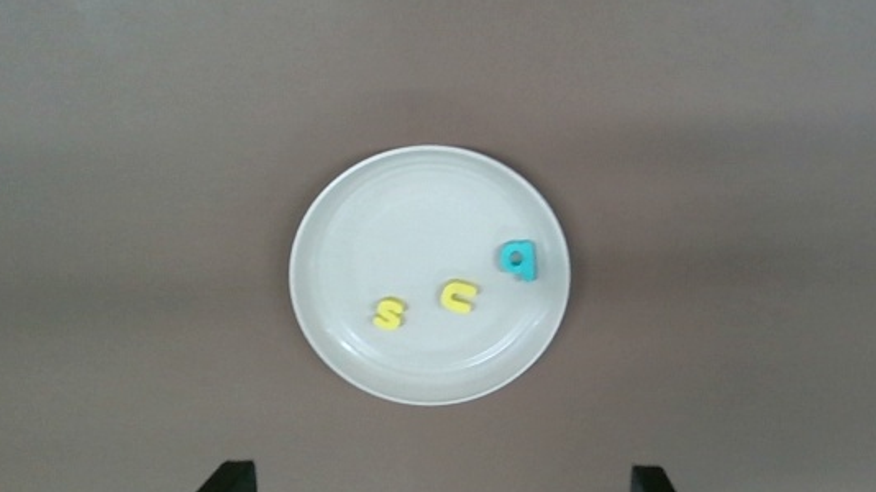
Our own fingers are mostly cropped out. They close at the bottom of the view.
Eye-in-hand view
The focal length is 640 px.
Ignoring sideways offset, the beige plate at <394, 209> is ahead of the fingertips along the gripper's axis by 0.302 m.
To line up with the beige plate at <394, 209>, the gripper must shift left.
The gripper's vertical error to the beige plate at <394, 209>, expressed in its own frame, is 0.054 m up.
